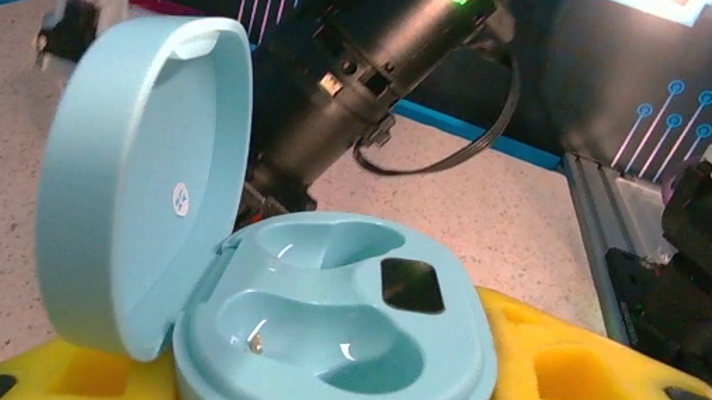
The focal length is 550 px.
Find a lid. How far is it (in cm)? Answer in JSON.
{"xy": [108, 292], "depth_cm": 5.5}
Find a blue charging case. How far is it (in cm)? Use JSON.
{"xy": [326, 334], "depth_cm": 7.0}
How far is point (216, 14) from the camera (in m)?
0.773
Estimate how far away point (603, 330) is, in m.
0.422
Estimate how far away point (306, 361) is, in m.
0.069
